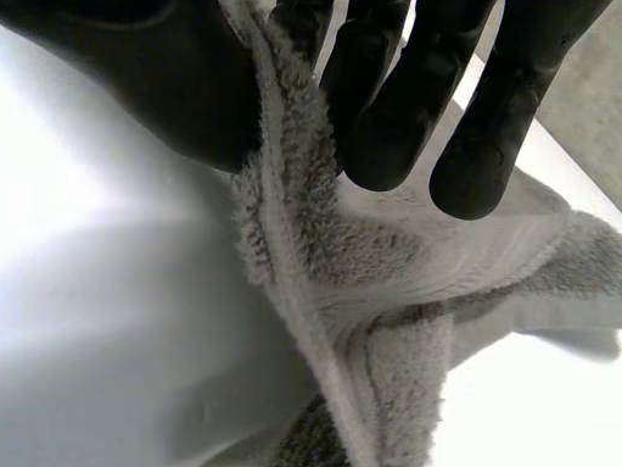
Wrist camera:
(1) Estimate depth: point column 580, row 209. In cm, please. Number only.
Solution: 55.4
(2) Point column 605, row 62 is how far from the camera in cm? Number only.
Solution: 60.5
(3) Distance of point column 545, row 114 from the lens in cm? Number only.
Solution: 66.2
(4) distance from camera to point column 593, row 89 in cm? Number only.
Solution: 61.8
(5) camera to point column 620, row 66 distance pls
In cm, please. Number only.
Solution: 59.4
